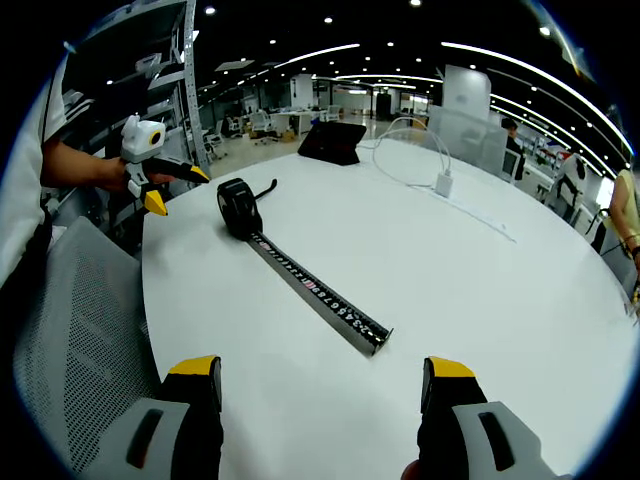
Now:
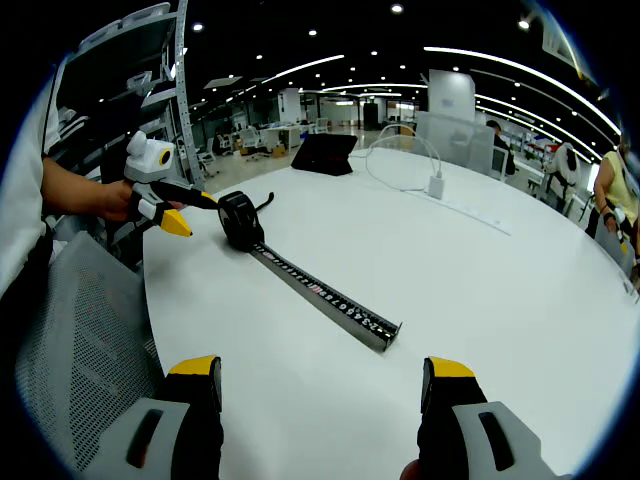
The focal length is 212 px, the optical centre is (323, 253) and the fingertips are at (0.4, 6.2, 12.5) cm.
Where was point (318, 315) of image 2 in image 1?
[310, 312]
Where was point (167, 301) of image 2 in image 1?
[162, 286]
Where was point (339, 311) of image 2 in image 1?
[331, 310]
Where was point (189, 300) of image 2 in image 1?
[184, 287]
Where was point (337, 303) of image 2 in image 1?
[329, 301]
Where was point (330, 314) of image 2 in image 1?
[322, 313]
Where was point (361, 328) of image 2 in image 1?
[351, 330]
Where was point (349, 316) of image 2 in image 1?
[340, 316]
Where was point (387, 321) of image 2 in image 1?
[378, 324]
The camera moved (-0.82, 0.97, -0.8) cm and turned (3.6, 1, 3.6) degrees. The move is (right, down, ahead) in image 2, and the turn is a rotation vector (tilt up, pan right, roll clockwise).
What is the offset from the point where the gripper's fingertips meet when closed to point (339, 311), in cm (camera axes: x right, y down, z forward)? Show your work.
Match in image 1: (331, 310)
Lens distortion: small
Corrected for the turn = (331, 310) rotated by (-3.6, -1, -3.6) degrees = (331, 324)
Shift in y = 324 - 311 = 13 px
Pixels from centre = 324 - 253 = 71 px
Depth = (focal length * move down - pixels from centre * move ahead) / shift = (212 * 0.97 - 71 * (-0.8)) / 13 = (205.64 - (-56.8)) / 13 = 262.44 / 13 = 20.2 cm
Right of the camera: about 1.5 cm
Down from the camera: about 5.7 cm
From the fingertips = (right, down, depth) - fingertips = (1.5, 5.7, 20.2) - (0.4, 6.2, 12.5) = (1.1, -0.5, 7.7) cm
Between the fingers? no
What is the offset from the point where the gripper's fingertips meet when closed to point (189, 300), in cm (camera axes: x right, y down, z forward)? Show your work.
Match in image 1: (184, 287)
Lens distortion: too large to triangulate
Depth: about 23.7 cm
Right of the camera: about -17.9 cm
Down from the camera: about 6.3 cm
From the fingertips = (right, down, depth) - fingertips = (-17.9, 6.3, 23.7) - (0.4, 6.2, 12.5) = (-18.3, 0.1, 11.2) cm
Between the fingers? no
